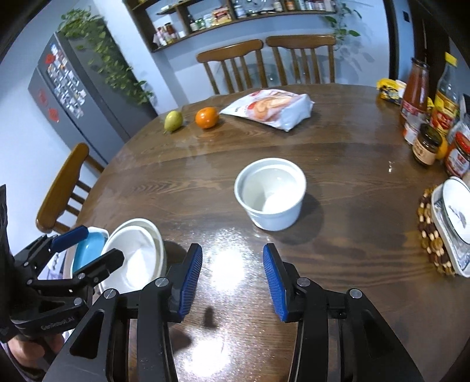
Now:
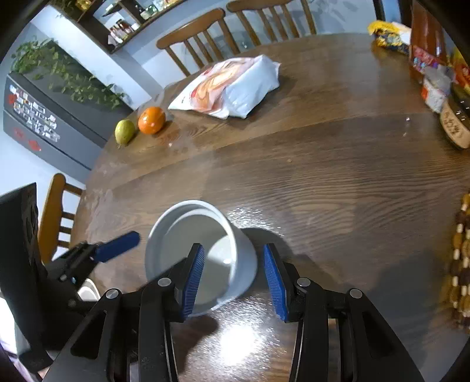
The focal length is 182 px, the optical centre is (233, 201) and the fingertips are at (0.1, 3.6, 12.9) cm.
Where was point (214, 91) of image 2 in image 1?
[273, 109]
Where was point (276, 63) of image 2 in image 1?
[312, 101]
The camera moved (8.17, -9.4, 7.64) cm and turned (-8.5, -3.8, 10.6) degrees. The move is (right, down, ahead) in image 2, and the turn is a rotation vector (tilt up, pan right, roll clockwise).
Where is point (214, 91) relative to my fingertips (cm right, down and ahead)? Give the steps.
Match in image 1: (273, 109)
Lens distortion: too large to triangulate
Depth ≈ 20.1 cm
Right of the camera ≈ -2.3 cm
Down from the camera ≈ -14.0 cm
From the fingertips = (right, down, depth) - fingertips = (-2.3, -14.0, 20.1) - (0.1, 3.6, 12.9) = (-2.4, -17.6, 7.2) cm
Between the fingers? no
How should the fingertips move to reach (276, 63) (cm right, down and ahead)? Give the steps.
Match in image 1: (312, 101)
Lens distortion: too large to triangulate
Depth ≈ 19.8 cm
Right of the camera ≈ 6.2 cm
Down from the camera ≈ -19.6 cm
From the fingertips = (right, down, depth) - fingertips = (6.2, -19.6, 19.8) - (0.1, 3.6, 12.9) = (6.1, -23.2, 6.9) cm
Between the fingers? no
